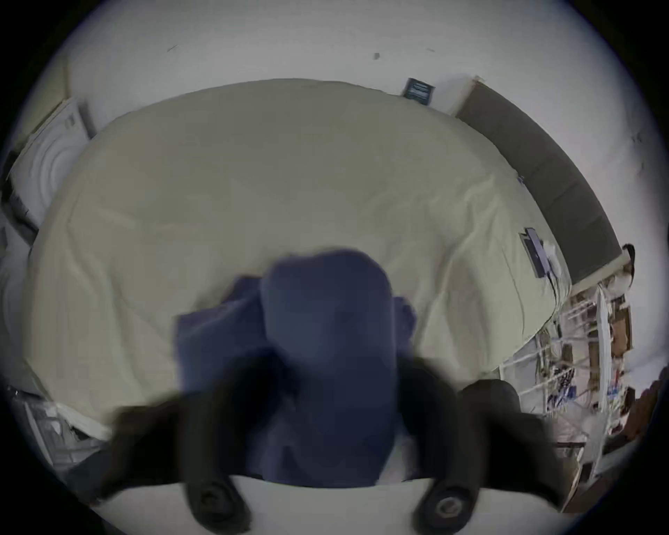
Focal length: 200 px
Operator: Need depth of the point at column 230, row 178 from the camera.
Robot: Roughly 23.7 cm from the viewpoint.
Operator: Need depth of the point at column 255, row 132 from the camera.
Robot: Roughly 29.6 cm from the viewpoint.
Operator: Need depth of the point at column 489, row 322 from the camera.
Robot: Roughly 24.5 cm from the viewpoint.
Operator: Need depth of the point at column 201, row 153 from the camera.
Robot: Roughly 25.0 cm from the viewpoint.
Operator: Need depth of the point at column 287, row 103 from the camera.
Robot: Roughly 38.5 cm from the viewpoint.
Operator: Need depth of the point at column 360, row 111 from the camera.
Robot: Roughly 43.8 cm from the viewpoint.
